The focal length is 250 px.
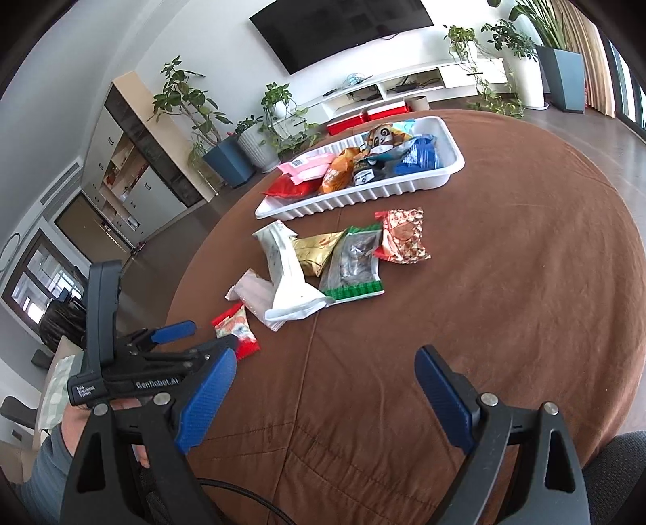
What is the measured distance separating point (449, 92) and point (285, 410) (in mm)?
2382

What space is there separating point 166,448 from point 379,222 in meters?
0.211

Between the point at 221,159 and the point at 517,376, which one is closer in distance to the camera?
the point at 517,376

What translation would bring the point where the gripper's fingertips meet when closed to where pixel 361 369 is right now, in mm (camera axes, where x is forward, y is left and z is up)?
(27, -23, -24)

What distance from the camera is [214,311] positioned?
28.9cm

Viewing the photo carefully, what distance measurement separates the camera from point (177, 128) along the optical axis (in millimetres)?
2219

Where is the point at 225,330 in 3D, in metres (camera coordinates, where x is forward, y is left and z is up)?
(0.230, 0.099, -0.051)

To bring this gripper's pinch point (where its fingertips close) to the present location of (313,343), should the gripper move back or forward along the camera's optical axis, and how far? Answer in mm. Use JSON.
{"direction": "forward", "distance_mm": 59}

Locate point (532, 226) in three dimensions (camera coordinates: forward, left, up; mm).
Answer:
(147, -173, 44)

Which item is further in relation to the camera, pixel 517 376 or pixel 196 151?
pixel 196 151

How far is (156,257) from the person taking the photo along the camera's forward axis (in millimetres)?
2774

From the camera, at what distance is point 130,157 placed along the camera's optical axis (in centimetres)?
237.7

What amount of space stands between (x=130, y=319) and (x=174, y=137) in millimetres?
2220

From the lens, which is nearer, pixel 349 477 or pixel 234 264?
pixel 349 477

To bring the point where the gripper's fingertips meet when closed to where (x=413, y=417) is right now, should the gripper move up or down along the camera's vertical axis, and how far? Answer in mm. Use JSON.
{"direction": "down", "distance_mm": 43}

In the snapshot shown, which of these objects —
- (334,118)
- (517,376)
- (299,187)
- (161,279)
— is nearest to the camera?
(517,376)

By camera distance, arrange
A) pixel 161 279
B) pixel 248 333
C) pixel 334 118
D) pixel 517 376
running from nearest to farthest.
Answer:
pixel 517 376, pixel 248 333, pixel 334 118, pixel 161 279

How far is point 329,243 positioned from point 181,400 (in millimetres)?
179

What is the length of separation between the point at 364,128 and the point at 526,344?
0.491 meters

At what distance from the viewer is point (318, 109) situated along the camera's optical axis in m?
1.701

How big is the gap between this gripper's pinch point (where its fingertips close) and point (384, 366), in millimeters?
47

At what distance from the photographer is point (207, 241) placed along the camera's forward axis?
468 mm

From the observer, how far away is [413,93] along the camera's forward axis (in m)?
1.388

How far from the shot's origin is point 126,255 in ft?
12.323

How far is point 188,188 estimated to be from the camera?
2742 millimetres

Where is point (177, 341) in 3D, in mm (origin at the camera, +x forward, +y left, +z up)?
(290, 202, -86)

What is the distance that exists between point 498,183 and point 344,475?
0.284 meters
